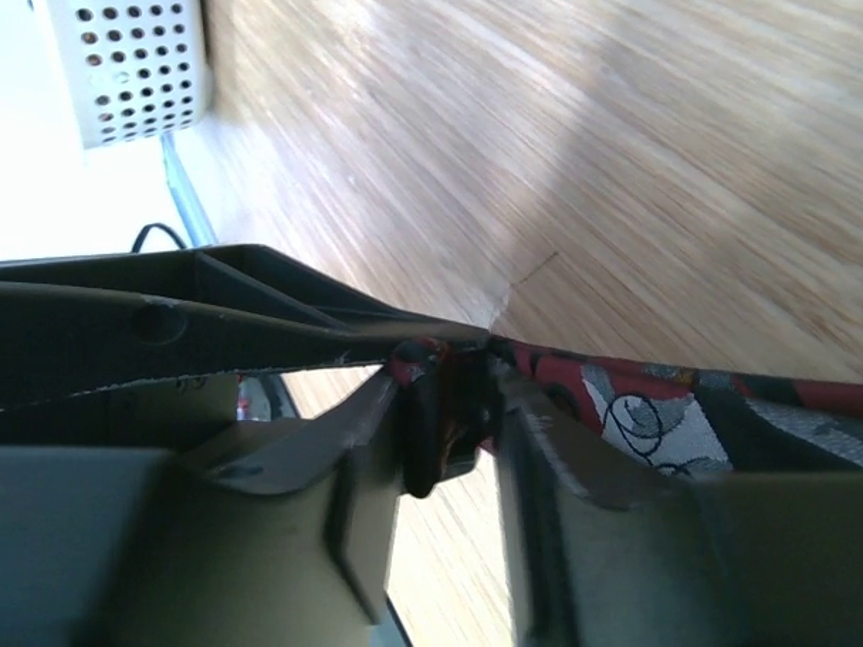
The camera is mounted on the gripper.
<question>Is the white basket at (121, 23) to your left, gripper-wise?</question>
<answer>yes</answer>
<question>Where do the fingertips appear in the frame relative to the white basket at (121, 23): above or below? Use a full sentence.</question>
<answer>In the frame, the fingertips are below the white basket at (121, 23).</answer>
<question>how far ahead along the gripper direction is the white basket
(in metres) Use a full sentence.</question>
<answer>Ignoring sideways offset, the white basket is ahead of the fingertips along the gripper's pointing direction by 0.233m.</answer>
